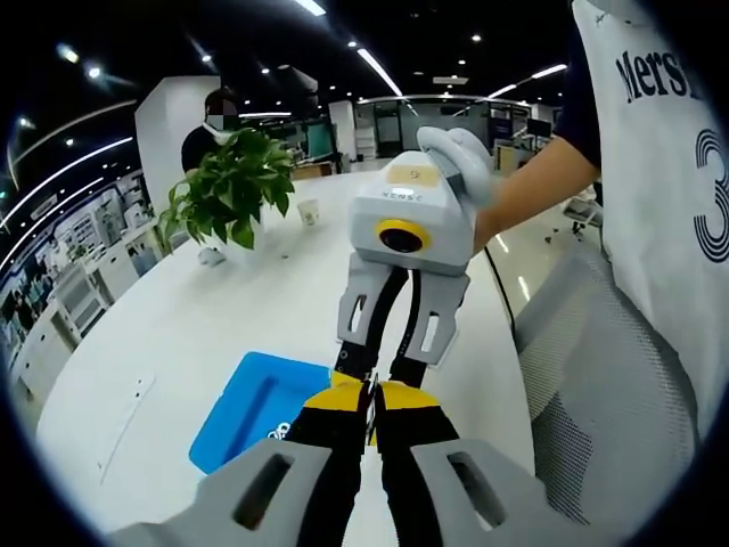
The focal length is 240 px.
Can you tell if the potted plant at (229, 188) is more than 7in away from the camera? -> yep
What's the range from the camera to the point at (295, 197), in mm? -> 1168
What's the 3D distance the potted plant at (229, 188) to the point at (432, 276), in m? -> 0.447
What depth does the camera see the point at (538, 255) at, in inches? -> 73.0
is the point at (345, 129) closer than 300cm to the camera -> nope
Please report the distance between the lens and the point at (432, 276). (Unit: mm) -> 158
